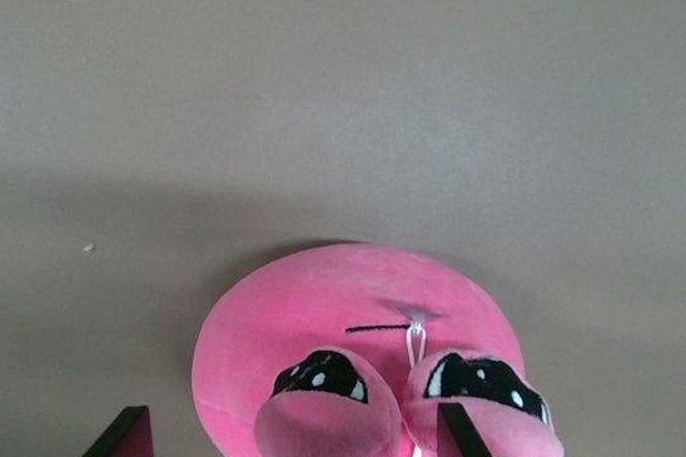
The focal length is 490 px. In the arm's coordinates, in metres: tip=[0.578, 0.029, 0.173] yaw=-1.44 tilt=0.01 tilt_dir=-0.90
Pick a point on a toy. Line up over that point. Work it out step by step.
Toy: pixel (337, 311)
Spot straight below the gripper: (295, 412)
Gap right in the image: about 0.017 m
Gap up in the image: about 0.019 m
Image right, in the arm's axes = (cos(yaw), sin(yaw)) = (cos(-1.44), sin(-1.44)) = (0.130, -0.991)
Image up, in the arm's axes = (-sin(yaw), cos(yaw)) = (0.991, 0.130)
Move = gap right * image right + gap up * image up = 0.017 * (0.130, -0.991) + 0.019 * (0.991, 0.130) = (0.021, -0.014) m
Target = tip + move = (0.578, 0.029) + (0.021, -0.014) = (0.599, 0.015) m
Length of the move = sqrt(0.021^2 + (-0.014)^2) = 0.025 m
Lined up before moving (within 0.02 m)? 0.025 >= 0.02, so no
